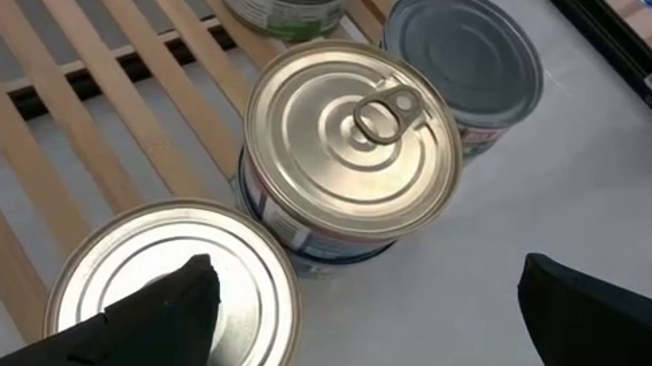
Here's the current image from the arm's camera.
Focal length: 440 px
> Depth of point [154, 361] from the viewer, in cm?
Around 7.2 cm.
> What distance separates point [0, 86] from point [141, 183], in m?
Around 0.085 m.
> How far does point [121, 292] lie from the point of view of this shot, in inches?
Around 5.9 in.
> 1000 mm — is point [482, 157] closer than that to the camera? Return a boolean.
True
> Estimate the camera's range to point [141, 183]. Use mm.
Around 223 mm.
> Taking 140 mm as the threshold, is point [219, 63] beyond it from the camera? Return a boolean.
True
